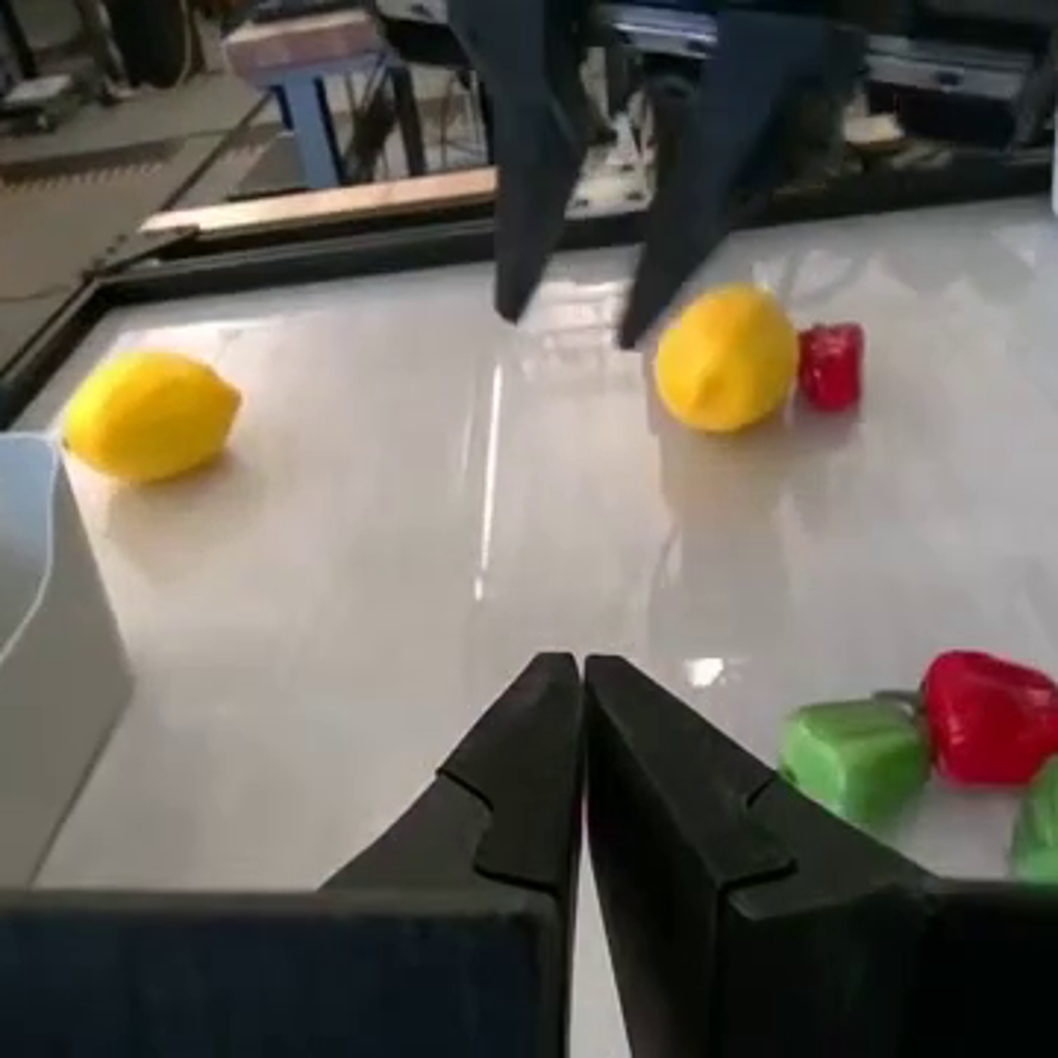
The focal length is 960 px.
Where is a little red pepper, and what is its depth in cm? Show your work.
Pixel: (1000, 709)
Opposite edges: (1003, 659), (1003, 783)
Size in pixels = 783 - 659 = 124 px
True size: about 2.9 cm
Depth = focal length * true size / size in pixels = 960 * 2.9 / 124 = 22.5 cm
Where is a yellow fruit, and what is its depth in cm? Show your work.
Pixel: (157, 407)
Opposite edges: (77, 390), (224, 443)
Size in pixels = sqrt((224 - 77)^2 + (443 - 390)^2) = 156 px
True size: about 6.1 cm
Depth = focal length * true size / size in pixels = 960 * 6.1 / 156 = 37.5 cm
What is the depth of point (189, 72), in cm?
487.0
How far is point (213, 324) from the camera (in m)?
0.529
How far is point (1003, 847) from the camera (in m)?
0.218
